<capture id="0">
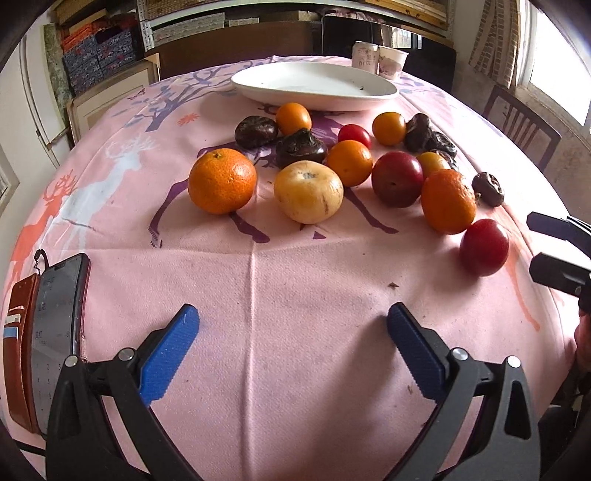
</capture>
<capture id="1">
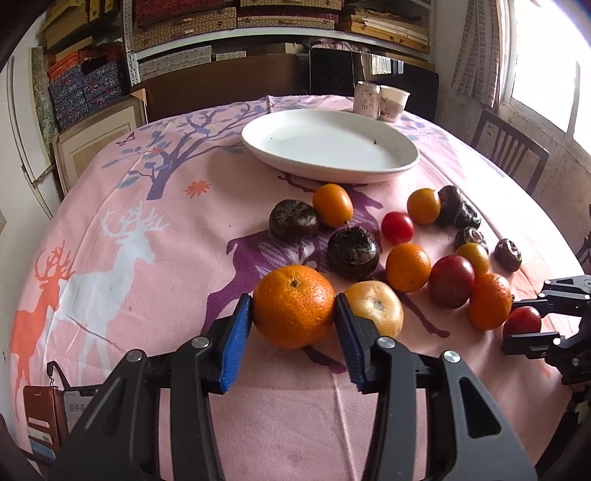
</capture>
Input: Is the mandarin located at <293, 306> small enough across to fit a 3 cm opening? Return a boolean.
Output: false
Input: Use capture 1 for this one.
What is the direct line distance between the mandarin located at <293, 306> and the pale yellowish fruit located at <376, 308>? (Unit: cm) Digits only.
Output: 4.9
